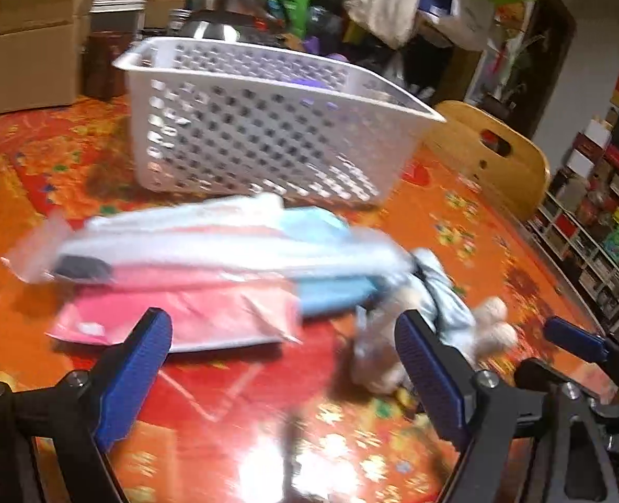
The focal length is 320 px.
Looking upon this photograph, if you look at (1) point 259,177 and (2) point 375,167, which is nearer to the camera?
(1) point 259,177

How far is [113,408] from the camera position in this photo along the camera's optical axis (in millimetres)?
66

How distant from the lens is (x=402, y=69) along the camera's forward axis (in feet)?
2.899

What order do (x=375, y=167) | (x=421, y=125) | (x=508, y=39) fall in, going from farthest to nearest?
(x=508, y=39), (x=375, y=167), (x=421, y=125)

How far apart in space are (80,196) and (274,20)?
0.381 metres

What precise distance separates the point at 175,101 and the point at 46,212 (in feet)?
0.515

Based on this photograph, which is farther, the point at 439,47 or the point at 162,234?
the point at 439,47

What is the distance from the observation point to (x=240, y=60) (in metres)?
0.359

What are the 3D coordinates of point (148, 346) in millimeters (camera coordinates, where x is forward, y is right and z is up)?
(94, -52, -33)

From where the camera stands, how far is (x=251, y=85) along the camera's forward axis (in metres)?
0.206

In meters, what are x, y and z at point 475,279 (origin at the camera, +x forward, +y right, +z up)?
(0.313, 0.179, -0.033)

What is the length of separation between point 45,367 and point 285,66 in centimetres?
42.4

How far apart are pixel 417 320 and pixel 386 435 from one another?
110mm

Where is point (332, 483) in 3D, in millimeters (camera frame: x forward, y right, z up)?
(143, 16, -128)

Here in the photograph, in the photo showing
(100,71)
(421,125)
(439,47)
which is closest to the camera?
(421,125)

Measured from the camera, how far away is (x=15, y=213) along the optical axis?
7.76 inches

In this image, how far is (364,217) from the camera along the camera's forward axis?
0.339 meters

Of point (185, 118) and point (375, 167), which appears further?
point (375, 167)

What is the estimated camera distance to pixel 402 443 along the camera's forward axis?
17.0 cm

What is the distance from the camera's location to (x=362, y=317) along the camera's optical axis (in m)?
0.203

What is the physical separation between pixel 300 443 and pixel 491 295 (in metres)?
0.249

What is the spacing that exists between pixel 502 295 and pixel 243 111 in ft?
1.038

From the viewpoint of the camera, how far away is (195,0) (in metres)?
0.373
